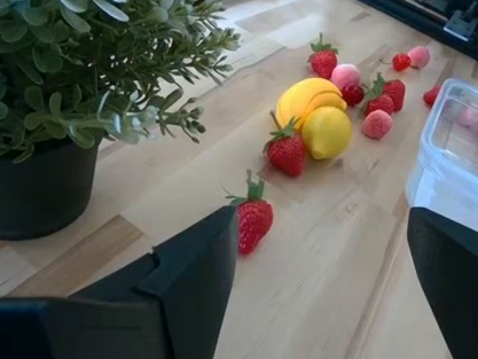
- Does hugging the left side of the frame give less or more clearance from the yellow lemon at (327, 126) than hugging the right side?
- more
- Reading across the image the way English is read, which one comes earlier, the yellow lemon or the red strawberry at (248, 227)?
- the red strawberry
